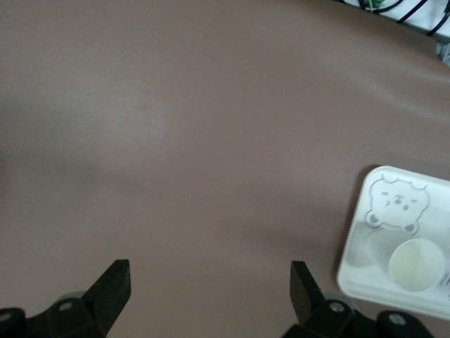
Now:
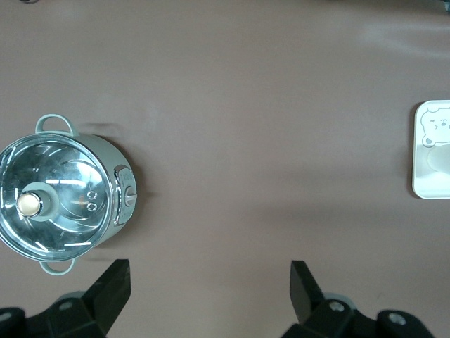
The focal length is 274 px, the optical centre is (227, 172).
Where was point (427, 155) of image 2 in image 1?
[367, 238]
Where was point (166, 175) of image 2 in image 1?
[4, 168]
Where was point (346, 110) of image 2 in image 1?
[275, 148]
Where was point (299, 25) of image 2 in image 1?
[242, 14]
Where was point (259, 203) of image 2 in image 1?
[125, 241]
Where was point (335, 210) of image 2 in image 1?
[227, 278]
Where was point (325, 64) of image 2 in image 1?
[264, 77]
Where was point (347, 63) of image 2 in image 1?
[293, 85]
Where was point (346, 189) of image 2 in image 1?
[249, 253]
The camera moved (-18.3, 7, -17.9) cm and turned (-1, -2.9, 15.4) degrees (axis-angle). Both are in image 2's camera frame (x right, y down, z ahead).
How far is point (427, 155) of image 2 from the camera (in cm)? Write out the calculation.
Same point in image 1: (367, 238)
Lens distortion: small
Without the rotation = (367, 238) rotated by (1, 2.9, -15.4) degrees = (397, 192)
Shift in y = 192 - 155 = 37 px
Pixels from centre = 192 - 172 = 20 px
Depth = (focal length · move down - pixels from centre · move ahead) / shift = (274 · 7 - 20 · (-17.9)) / 37 = (1918 - (-358)) / 37 = 2276 / 37 = 61.5 cm
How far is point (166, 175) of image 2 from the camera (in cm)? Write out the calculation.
Same point in image 1: (4, 168)
Lens distortion: small
Without the rotation = (4, 168) rotated by (1, 2.9, -15.4) degrees = (32, 219)
Shift in x = 32 - 166 = -134 px
Pixels from centre = 32 - 227 = -195 px
Depth = (focal length · move right - pixels from centre · move ahead) / shift = (274 · (-18.3) - (-195) · (-17.9)) / (-134) = (-5014.2 - 3490.5) / (-134) = -8504.7 / (-134) = 63.5 cm
